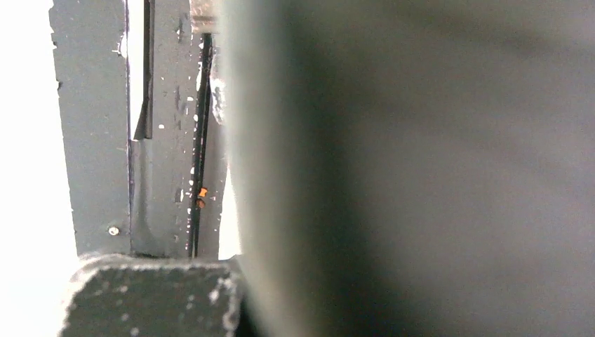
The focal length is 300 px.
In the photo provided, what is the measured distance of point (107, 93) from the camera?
26.0cm

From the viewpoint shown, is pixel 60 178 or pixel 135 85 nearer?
pixel 135 85

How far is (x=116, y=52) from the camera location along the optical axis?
0.25 metres

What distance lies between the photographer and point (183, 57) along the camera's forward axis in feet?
0.84

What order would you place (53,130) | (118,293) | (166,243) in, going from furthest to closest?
(166,243)
(53,130)
(118,293)

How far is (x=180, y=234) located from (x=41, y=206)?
139 mm

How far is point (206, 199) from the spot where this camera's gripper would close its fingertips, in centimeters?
20.3

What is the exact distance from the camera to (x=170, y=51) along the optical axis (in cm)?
25.2

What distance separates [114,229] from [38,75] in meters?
0.16

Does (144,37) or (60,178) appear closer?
(144,37)

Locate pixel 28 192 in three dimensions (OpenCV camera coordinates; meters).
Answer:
(-0.270, 0.023, 0.297)

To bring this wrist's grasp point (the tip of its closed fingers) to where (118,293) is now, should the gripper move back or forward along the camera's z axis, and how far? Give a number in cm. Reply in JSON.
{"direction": "back", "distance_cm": 11.7}

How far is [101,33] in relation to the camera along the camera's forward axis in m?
0.24

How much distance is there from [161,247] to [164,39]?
0.21 metres

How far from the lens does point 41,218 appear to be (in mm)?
310

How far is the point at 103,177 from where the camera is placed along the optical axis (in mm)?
292

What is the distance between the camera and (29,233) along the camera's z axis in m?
0.32

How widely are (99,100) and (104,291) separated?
0.939 ft

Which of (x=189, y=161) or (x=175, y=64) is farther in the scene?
(x=189, y=161)

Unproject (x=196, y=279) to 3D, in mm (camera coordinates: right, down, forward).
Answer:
(-11, 12, 33)

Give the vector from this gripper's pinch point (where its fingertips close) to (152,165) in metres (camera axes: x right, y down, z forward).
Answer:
(-0.142, -0.021, 0.142)

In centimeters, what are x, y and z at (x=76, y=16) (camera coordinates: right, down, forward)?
(-17.7, -12.0, 23.6)

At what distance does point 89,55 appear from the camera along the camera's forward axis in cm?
24.7

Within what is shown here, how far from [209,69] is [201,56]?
0.041 feet

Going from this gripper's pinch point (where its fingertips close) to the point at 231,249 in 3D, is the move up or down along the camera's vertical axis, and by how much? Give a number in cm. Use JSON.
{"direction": "down", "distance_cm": 7.4}

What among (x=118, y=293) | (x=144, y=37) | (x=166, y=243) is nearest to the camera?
(x=118, y=293)

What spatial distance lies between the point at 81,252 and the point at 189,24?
26.9cm
